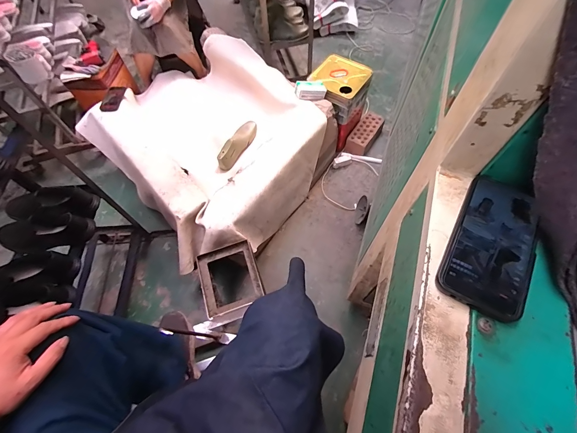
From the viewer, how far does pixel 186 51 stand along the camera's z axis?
1530 millimetres

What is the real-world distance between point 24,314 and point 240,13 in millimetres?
2498

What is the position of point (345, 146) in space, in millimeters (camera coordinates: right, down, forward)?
(299, -365, 1511)

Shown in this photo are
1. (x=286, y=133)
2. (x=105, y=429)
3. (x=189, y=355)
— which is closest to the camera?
(x=105, y=429)

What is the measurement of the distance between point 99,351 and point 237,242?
57.1cm

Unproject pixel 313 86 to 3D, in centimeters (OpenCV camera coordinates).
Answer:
(10.6, -54.4, 121.8)

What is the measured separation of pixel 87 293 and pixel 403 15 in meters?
2.503

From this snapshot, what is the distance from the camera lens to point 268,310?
1.564 ft

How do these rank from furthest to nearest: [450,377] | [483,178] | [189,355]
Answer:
[189,355] → [483,178] → [450,377]

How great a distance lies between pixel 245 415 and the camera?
0.417 m

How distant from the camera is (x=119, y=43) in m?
2.047

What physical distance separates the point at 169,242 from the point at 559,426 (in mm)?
1334

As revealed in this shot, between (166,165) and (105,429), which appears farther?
(166,165)

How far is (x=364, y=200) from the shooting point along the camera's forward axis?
1.326 m

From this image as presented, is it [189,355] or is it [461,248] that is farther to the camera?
[189,355]

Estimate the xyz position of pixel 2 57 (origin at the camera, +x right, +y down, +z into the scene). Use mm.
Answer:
(-1036, -577, 1052)

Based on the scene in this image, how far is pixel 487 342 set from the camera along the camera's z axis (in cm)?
28.4

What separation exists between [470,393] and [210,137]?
1.322 meters

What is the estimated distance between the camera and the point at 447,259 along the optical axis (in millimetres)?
317

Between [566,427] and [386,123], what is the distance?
155.9 cm

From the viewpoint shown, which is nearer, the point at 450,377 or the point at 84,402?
the point at 450,377

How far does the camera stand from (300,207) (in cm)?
139.2

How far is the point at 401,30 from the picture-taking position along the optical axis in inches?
76.30
